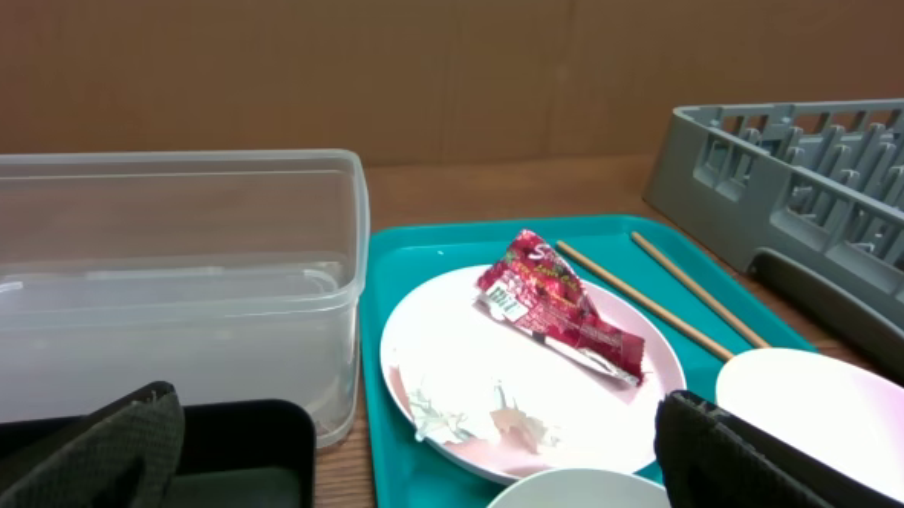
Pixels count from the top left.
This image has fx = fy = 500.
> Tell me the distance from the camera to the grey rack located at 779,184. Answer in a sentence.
It's 40.4 cm away.
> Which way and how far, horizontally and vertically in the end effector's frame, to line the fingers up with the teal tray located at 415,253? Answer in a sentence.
The sideways and vertical offset from the gripper's axis to the teal tray located at 415,253 is 0.6 cm to the left and 13.8 cm down.
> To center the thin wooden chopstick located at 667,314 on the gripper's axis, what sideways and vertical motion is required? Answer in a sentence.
The gripper should go 18.5 cm to the right and 14.6 cm down.
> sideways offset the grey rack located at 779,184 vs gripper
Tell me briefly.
Looks like 29.3 cm to the right.
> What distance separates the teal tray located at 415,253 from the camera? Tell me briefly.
Close to 44.2 cm.
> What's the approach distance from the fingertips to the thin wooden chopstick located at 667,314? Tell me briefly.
23.7 cm from the fingertips.
